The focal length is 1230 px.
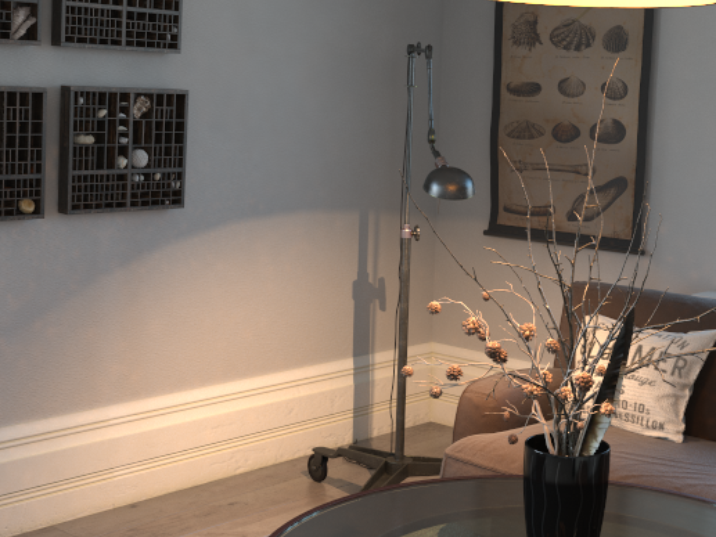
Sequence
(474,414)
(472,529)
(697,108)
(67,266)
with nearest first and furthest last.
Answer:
(472,529)
(474,414)
(67,266)
(697,108)

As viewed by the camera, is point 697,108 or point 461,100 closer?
point 697,108

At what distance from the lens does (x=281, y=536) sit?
273cm

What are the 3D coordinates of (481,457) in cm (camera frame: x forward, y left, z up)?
(371, -37, -57)

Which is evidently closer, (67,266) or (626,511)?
(626,511)

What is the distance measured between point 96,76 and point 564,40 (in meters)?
1.85

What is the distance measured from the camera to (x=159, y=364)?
14.7 ft

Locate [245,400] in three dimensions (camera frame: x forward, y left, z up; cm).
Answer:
(475, 43, -51)

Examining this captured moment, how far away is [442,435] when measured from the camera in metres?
5.31

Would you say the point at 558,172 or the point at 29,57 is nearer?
the point at 29,57

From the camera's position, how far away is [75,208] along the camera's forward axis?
4.12 m

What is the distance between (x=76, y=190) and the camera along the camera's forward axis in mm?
4064

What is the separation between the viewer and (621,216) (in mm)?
4740

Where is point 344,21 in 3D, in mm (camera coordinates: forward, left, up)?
(4914, 53, 987)

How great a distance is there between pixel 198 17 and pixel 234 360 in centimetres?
128

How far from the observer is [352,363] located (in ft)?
16.9

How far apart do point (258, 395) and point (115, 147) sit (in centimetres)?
118

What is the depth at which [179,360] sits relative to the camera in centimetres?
453

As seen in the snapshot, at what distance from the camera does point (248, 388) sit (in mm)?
4753

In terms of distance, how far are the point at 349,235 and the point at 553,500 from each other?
273cm

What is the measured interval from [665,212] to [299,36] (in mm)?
1562

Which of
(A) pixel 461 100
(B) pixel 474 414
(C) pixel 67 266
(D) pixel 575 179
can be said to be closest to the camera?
(B) pixel 474 414

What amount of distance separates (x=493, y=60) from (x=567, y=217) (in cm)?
75
